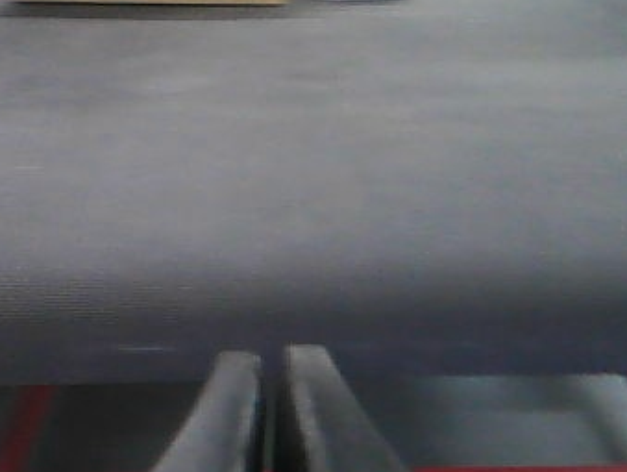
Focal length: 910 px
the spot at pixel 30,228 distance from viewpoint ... 0.665 m
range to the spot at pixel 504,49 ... 1.230 m
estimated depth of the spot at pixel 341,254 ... 0.642 m
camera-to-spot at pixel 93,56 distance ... 1.176 m
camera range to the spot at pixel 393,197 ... 0.729 m
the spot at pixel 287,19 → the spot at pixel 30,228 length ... 0.847 m
